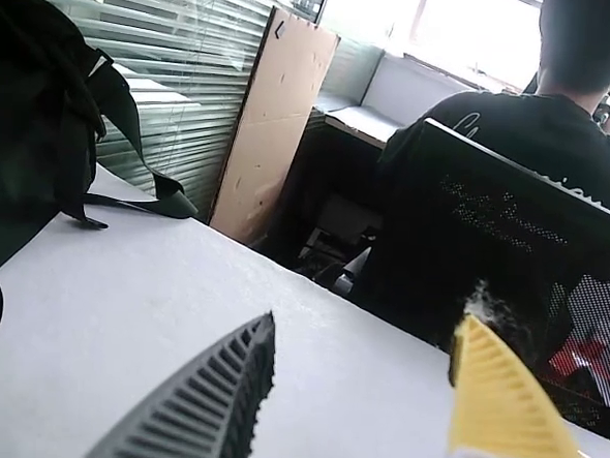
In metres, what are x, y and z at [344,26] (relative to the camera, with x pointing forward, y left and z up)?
(1.466, -0.126, 0.639)

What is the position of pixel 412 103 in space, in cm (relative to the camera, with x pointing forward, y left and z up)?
(202.5, -46.7, 54.6)

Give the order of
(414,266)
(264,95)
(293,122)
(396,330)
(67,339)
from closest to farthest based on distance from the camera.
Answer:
(67,339)
(396,330)
(414,266)
(264,95)
(293,122)

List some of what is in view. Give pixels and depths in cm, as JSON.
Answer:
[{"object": "chair", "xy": [517, 237], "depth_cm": 57.5}, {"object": "black bag", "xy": [41, 113], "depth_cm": 43.6}]

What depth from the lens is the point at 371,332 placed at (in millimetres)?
500

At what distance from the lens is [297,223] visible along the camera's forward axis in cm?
195.7

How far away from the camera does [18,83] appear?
41.1 centimetres

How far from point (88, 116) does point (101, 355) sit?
0.25m

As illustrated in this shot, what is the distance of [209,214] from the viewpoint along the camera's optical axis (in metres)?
1.13

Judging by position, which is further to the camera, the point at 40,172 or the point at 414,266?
the point at 414,266

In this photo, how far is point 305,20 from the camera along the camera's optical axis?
112.9 centimetres

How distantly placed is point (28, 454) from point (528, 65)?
231.9 centimetres

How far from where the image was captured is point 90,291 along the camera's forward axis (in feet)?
1.31

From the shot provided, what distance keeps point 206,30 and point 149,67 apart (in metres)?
0.15

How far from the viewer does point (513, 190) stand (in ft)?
1.80

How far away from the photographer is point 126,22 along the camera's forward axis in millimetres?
674

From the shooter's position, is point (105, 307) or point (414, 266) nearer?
point (105, 307)

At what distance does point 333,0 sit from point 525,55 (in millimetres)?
1214
